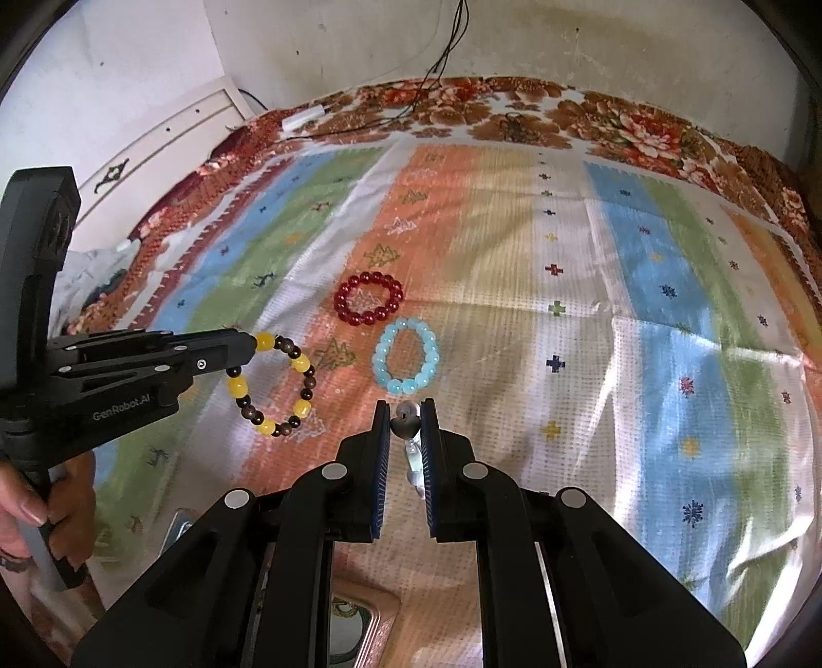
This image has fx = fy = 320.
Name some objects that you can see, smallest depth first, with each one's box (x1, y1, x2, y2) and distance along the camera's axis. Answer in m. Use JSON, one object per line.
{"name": "light blue bead bracelet", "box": [371, 317, 440, 395], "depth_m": 0.246}
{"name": "red bead bracelet", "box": [334, 271, 404, 326], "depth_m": 0.310}
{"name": "white plastic object", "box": [282, 105, 325, 133], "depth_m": 0.767}

